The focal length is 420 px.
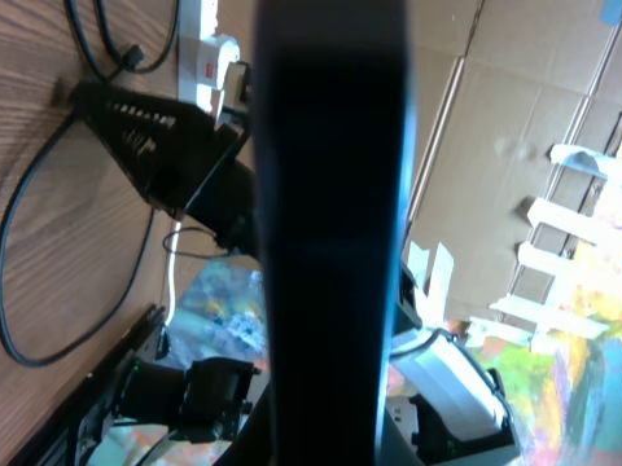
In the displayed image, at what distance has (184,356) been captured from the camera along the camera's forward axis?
1.11 meters

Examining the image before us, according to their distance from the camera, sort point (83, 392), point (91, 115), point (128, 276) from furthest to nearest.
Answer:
1. point (128, 276)
2. point (83, 392)
3. point (91, 115)

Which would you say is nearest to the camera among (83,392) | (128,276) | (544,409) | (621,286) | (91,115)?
(91,115)

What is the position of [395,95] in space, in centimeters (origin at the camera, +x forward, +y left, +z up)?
(4.0, -0.8, 1.3)

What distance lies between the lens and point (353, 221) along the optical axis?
0.05 metres

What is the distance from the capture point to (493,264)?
1052mm

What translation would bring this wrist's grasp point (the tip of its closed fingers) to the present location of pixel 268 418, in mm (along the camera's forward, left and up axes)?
(-14, 11, -2)

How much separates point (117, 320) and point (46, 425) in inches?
5.28

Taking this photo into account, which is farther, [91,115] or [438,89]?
[438,89]

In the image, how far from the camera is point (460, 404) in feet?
1.35

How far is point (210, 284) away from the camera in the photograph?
41.07 inches

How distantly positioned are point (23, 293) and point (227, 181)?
16.5 cm

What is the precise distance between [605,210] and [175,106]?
3.561 ft

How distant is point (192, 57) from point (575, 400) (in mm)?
1318

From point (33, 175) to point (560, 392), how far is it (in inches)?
53.01

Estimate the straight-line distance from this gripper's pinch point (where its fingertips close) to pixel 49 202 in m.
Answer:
0.29

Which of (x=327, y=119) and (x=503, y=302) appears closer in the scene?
(x=327, y=119)

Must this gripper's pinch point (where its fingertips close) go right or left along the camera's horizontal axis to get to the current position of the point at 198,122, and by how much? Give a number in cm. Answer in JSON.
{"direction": "left", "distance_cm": 7.8}

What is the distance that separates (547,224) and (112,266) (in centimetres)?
97.8

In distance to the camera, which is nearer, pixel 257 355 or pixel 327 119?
pixel 327 119

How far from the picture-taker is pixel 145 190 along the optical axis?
0.28 metres

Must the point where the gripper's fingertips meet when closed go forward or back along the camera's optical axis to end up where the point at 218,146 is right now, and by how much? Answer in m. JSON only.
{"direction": "forward", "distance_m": 0.185}

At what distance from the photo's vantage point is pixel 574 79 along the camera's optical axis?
913 mm

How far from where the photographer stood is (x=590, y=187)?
3.226 feet

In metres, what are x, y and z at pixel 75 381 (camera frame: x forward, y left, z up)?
(0.423, 0.232, -0.147)

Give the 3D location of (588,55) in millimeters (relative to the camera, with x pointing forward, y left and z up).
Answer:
(896, -613, 393)

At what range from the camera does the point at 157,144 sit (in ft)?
0.92
